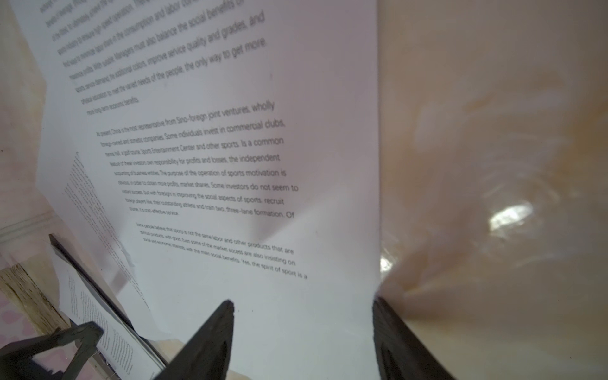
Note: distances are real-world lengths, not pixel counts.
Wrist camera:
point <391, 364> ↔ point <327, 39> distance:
10.9 centimeters
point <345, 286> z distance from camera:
10.0 centimeters
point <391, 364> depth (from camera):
7.9 centimeters
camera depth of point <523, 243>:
6.4 centimeters
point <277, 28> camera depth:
7.2 centimeters
